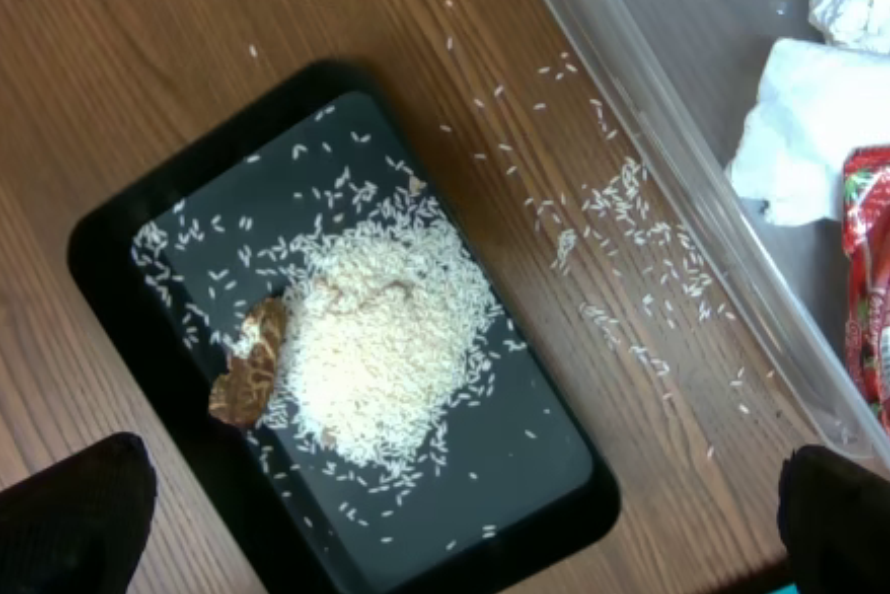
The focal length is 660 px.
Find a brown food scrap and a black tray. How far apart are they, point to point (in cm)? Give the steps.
Brown food scrap: at (240, 390), depth: about 34.7 cm
Black tray: at (538, 491), depth: about 36.0 cm
Difference in the image plane: about 16.9 cm
Depth difference = 36.0 - 34.7 = 1.3 cm
Distance = sqrt(difference in the image plane^2 + depth difference^2) = sqrt(16.9^2 + 1.3^2) = 16.9 cm
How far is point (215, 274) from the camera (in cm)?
36.8
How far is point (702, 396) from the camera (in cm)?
34.9
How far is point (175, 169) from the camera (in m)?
0.354
